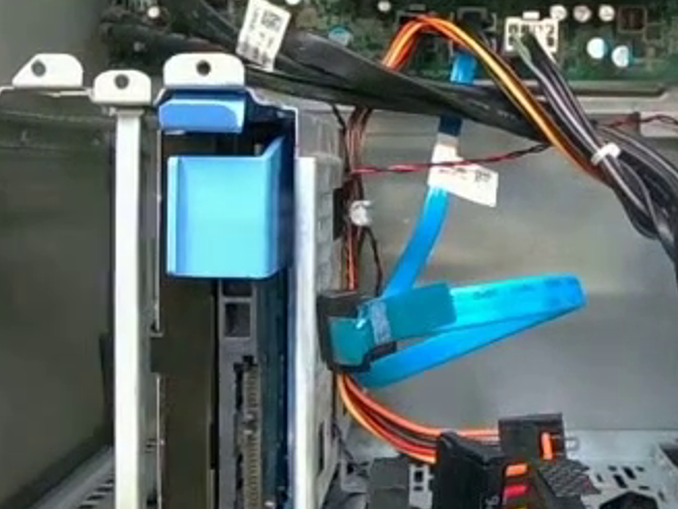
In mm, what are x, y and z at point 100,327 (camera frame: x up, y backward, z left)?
(-28, -334, 92)

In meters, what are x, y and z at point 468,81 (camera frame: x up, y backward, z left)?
(0.058, -0.269, -0.043)

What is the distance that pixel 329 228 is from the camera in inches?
8.88

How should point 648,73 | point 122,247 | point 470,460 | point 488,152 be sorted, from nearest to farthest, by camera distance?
point 470,460, point 122,247, point 488,152, point 648,73

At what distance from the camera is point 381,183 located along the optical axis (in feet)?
1.072

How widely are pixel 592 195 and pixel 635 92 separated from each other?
0.045 m

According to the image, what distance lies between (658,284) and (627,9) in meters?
0.111

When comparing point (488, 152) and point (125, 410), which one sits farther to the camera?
point (488, 152)

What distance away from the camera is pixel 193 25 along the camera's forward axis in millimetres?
261

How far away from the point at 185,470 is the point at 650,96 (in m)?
0.222

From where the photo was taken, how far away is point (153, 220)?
191mm

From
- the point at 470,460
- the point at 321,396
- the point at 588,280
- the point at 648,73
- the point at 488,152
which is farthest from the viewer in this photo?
the point at 588,280

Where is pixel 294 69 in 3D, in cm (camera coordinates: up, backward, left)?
(5.7, -25.1, 1.3)

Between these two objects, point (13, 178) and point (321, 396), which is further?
point (13, 178)

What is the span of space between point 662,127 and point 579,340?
9.2 centimetres

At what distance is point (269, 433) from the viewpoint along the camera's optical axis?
19.5 centimetres

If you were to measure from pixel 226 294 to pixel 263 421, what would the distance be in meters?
0.031

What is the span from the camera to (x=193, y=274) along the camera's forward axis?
0.182 metres

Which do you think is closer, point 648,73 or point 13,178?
point 13,178

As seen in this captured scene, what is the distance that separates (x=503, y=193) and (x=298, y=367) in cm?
16.3

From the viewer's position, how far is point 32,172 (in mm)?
273

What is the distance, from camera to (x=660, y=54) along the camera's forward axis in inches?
11.70

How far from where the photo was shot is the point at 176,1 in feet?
0.866
